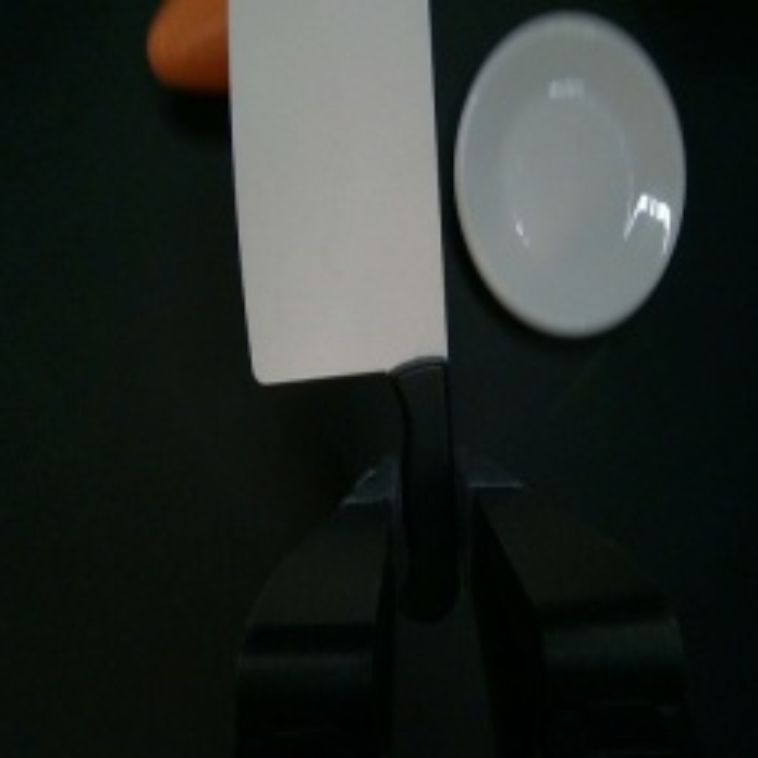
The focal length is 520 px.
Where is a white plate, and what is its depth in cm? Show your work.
Pixel: (576, 171)
Edges: (455, 174), (684, 174)
Size in the image = 684 − 455 = 229 px
Actual size ≈ 9.8 cm
Distance = focal length × actual size ÷ size in the image = 520 × 9.8 ÷ 229 = 22.3 cm
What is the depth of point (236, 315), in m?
0.210
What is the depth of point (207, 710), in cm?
20.3
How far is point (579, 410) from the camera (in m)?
0.217
